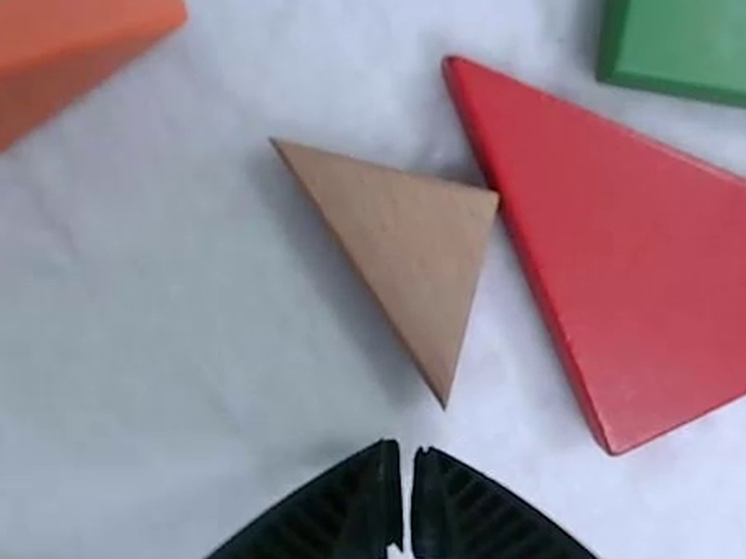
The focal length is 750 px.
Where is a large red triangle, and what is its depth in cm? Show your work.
Location: (694, 281)
Edge pixels: (591, 428), (705, 163)
Apparent size = sqrt((705 - 591)^2 + (428 - 163)^2) = 288 px
Real size ≈ 4.6 cm
Distance from the camera = focal length * real size / apparent size = 750 * 4.6 / 288 = 12.0 cm
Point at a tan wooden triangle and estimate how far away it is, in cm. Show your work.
Location: (396, 243)
Edge pixels: (358, 274), (488, 190)
Apparent size = sqrt((488 - 358)^2 + (274 - 190)^2) = 155 px
Real size ≈ 2.3 cm
Distance from the camera = focal length * real size / apparent size = 750 * 2.3 / 155 = 11.1 cm
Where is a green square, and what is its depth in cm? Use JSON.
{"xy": [725, 33], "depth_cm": 10.9}
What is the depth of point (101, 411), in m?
0.123
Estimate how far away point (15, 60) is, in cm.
8.7
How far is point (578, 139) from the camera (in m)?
0.114
